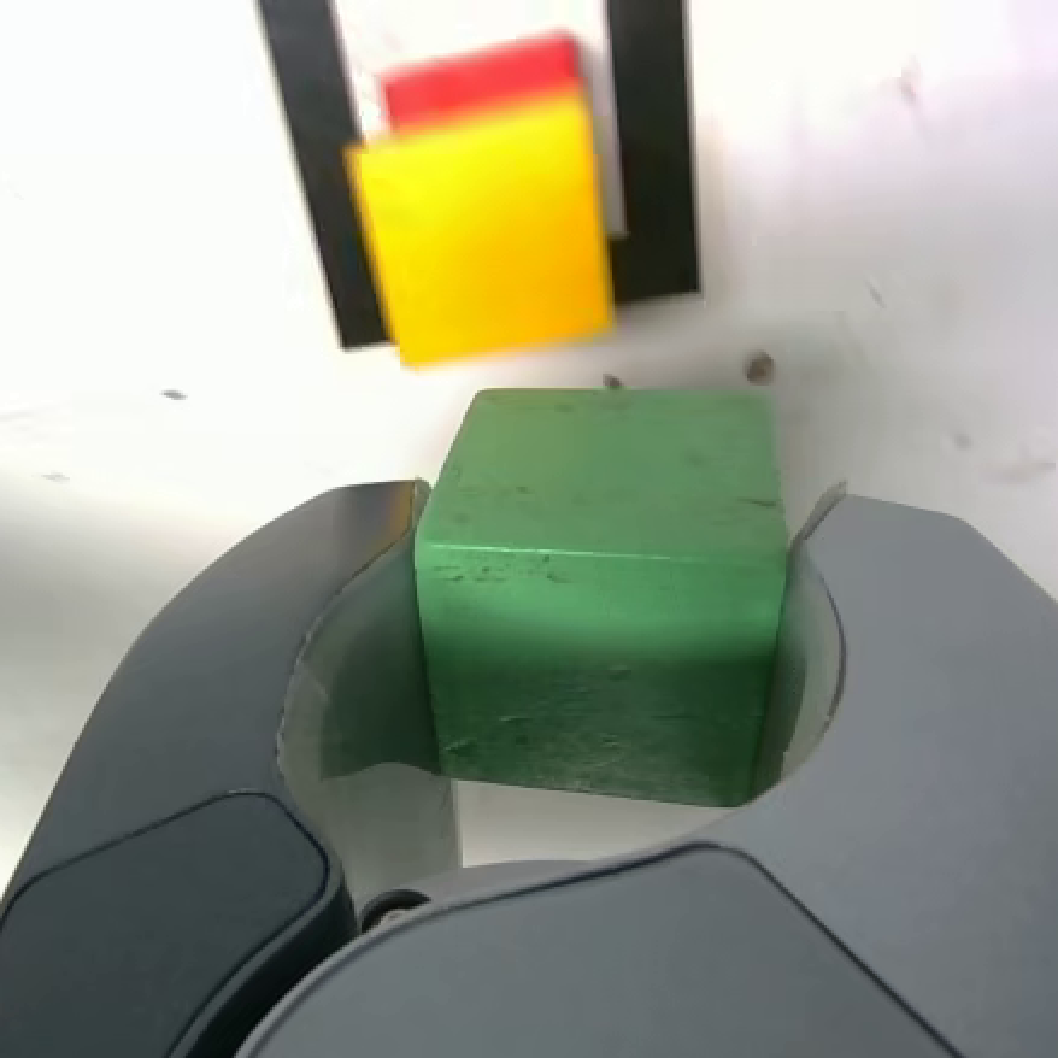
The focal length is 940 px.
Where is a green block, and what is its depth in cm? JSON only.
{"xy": [606, 663], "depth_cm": 10.8}
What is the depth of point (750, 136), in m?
0.22
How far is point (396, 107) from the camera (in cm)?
19.2
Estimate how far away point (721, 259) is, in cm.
23.8
